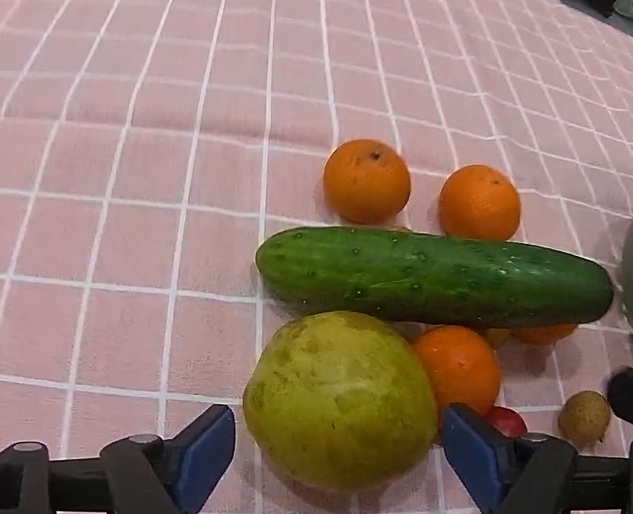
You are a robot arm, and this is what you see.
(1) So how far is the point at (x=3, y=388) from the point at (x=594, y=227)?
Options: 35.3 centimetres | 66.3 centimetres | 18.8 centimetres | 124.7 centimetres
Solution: 35.3 centimetres
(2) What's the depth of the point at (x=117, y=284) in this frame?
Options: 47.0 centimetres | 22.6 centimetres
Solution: 22.6 centimetres
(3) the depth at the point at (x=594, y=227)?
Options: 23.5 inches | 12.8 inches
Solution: 12.8 inches
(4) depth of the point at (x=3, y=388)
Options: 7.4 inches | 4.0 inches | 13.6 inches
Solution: 7.4 inches
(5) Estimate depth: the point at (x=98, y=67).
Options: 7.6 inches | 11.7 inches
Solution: 11.7 inches
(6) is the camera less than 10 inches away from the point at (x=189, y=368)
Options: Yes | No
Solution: Yes
